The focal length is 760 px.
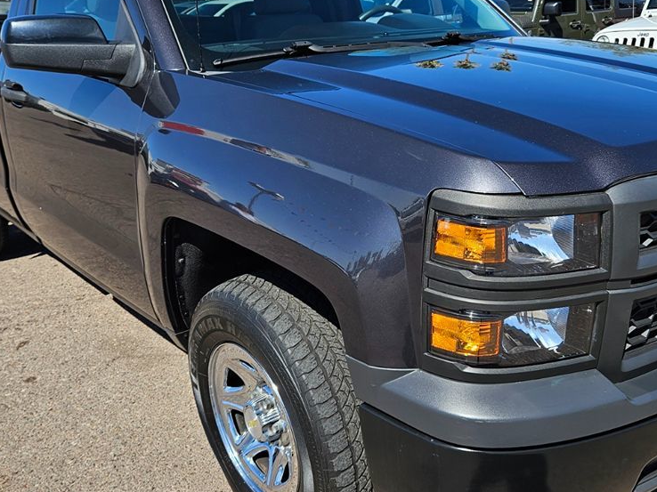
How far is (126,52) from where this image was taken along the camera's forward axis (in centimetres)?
252

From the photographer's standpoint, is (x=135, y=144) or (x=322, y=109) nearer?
(x=322, y=109)

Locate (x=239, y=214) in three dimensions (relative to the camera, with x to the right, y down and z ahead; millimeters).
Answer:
(-231, -83, 2046)

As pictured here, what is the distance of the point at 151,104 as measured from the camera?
246cm

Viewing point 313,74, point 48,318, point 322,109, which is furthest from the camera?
point 48,318

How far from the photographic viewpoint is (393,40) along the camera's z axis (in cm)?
288

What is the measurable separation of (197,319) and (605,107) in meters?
1.35

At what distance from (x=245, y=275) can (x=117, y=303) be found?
2287 millimetres

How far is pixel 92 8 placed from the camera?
3026 millimetres

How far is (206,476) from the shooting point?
2769 millimetres

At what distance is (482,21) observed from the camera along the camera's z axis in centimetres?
331

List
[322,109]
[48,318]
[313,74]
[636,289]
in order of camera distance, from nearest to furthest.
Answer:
[636,289] → [322,109] → [313,74] → [48,318]

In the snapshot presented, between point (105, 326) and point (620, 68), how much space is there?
285 centimetres

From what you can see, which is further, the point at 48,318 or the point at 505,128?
the point at 48,318

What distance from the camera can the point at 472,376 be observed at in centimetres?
161

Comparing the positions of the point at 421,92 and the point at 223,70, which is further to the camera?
the point at 223,70

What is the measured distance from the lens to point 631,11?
1345 centimetres

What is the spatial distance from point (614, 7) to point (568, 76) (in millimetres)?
12326

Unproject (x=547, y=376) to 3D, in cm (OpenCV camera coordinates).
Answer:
(48, 29, 163)

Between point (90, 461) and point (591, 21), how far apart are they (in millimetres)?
11863

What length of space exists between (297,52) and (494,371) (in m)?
1.45

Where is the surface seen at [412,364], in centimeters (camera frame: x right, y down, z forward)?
(19, 26, 167)

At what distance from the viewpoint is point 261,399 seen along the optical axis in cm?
231
